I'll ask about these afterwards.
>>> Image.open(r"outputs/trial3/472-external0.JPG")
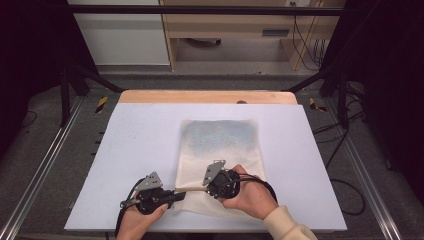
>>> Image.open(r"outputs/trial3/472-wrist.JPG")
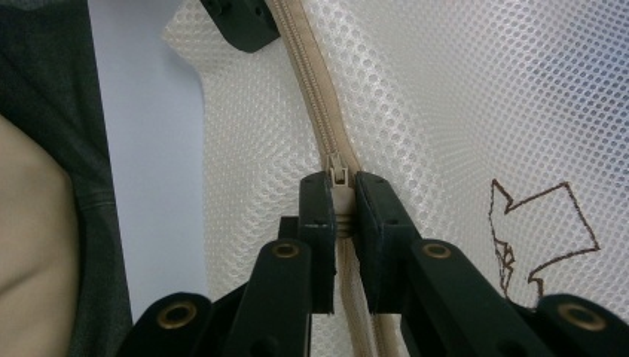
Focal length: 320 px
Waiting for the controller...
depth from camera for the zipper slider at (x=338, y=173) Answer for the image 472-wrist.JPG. 9.7 centimeters.
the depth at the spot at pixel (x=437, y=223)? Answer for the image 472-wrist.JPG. 10.1 centimeters.
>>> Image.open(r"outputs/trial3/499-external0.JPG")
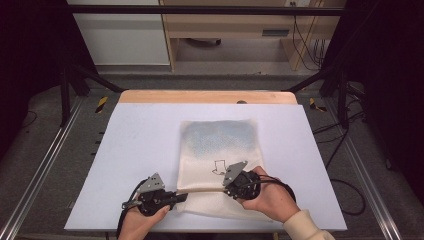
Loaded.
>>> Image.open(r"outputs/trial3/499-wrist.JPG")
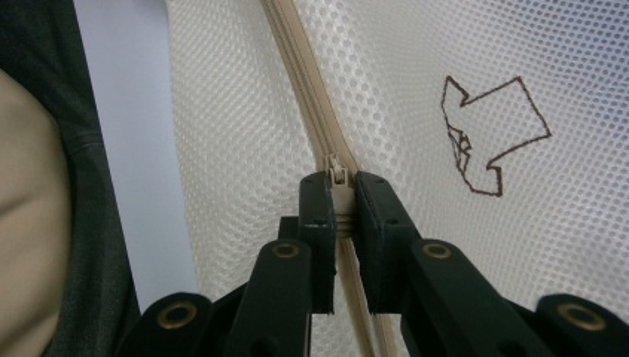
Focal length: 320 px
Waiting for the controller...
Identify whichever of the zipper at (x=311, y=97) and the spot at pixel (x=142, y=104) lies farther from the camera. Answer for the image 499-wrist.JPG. The spot at pixel (x=142, y=104).
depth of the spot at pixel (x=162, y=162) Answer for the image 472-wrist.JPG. 15.8 centimeters.
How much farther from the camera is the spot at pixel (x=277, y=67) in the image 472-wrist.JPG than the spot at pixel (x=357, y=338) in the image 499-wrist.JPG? 2.5 centimeters.
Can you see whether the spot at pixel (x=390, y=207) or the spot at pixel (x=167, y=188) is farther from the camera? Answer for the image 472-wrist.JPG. The spot at pixel (x=167, y=188).
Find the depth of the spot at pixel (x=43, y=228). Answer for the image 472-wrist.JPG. 20.3 centimeters.
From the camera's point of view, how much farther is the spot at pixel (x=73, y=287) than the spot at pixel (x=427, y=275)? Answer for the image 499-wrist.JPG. 14.8 centimeters.
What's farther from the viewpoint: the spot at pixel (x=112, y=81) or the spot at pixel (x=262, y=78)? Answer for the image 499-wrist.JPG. The spot at pixel (x=112, y=81).
